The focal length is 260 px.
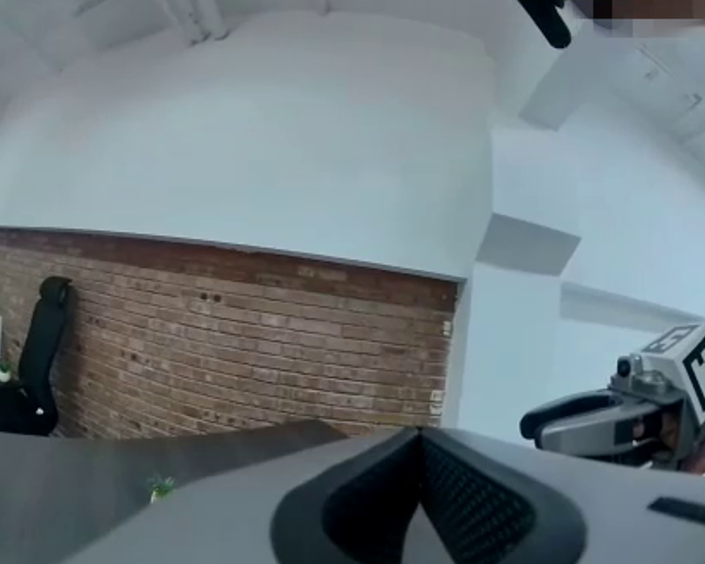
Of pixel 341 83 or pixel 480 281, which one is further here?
pixel 341 83

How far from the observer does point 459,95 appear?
1.13 meters

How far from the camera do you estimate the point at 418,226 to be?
1022 millimetres

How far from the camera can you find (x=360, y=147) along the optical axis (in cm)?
109.8

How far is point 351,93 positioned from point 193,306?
1.26 metres

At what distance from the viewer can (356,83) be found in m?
1.17

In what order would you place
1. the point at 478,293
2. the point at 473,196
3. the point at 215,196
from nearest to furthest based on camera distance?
the point at 478,293, the point at 473,196, the point at 215,196

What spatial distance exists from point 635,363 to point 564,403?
0.08 metres

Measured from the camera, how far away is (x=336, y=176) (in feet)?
3.54

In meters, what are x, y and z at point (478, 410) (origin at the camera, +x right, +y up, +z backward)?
(0.456, -0.484, -0.820)

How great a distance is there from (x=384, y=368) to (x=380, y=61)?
159.2cm

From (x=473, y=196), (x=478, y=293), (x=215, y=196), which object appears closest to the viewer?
(x=478, y=293)

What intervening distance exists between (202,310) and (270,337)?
364 millimetres

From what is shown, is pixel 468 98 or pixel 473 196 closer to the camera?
pixel 473 196

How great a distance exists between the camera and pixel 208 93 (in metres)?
1.23

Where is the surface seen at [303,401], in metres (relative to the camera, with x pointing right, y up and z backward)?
(-0.224, -0.507, -1.067)

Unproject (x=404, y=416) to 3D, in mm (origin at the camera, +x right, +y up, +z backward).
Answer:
(210, -589, -1025)

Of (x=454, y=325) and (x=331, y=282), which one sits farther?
(x=331, y=282)

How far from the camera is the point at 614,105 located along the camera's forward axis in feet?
3.53

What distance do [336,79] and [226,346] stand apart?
54.70 inches

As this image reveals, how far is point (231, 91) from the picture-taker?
3.992 feet

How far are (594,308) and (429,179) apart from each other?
1.12 m

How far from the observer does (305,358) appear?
1098mm
